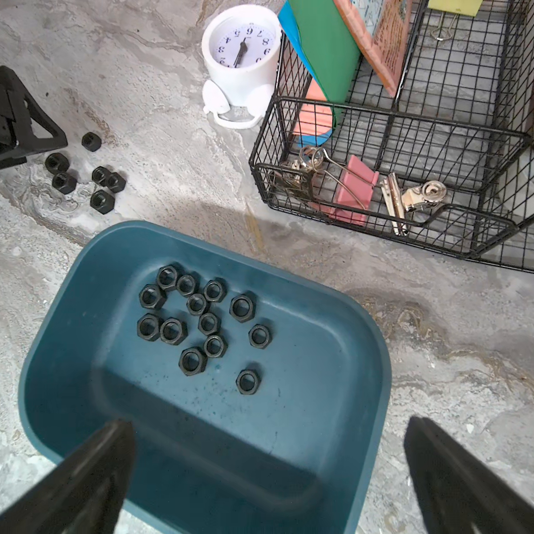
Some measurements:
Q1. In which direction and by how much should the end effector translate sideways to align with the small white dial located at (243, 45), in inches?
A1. From here, 1.4 in to the left.

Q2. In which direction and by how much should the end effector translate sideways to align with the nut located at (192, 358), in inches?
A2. From here, 2.8 in to the left.

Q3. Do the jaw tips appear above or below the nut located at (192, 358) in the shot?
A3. In the shot, the jaw tips are below the nut located at (192, 358).

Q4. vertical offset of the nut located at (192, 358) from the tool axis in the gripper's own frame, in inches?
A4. It's 3.9 in down.

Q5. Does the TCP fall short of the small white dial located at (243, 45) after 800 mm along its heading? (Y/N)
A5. N

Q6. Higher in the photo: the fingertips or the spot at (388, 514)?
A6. The fingertips are higher in the photo.

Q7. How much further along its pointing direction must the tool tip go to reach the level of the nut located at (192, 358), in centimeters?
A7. 13.6 cm ahead.

